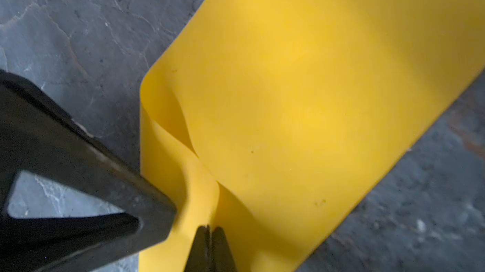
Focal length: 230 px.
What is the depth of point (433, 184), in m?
0.07
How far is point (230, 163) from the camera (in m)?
0.10
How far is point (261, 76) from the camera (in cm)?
9.6
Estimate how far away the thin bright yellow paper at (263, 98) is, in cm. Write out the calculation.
True size: about 9.8 cm
Endpoints: (186, 26), (366, 193)
Size in the image = sqrt((366 - 186)^2 + (193 - 26)^2) = 246 px
Distance = focal length * true size / size in the image = 230 * 9.8 / 246 = 9.2 cm
